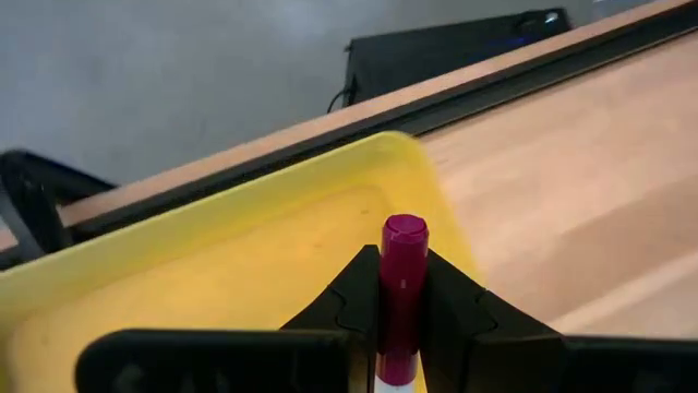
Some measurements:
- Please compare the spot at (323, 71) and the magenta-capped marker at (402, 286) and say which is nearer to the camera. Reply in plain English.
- That's the magenta-capped marker at (402, 286).
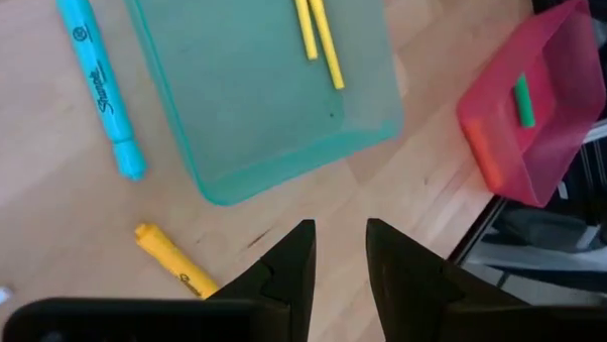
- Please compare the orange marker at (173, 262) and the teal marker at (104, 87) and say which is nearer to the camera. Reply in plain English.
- That's the teal marker.
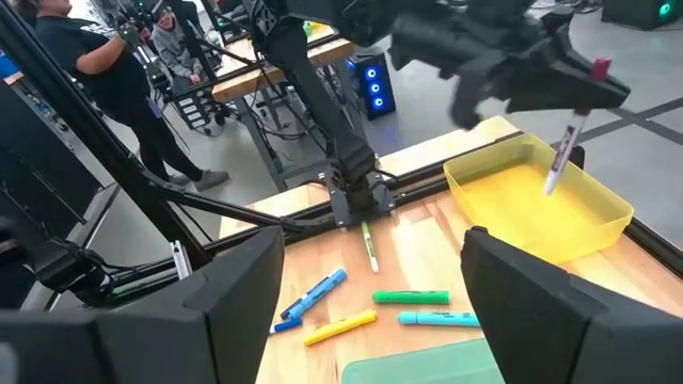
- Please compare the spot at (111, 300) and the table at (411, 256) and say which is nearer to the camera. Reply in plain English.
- That's the table at (411, 256).
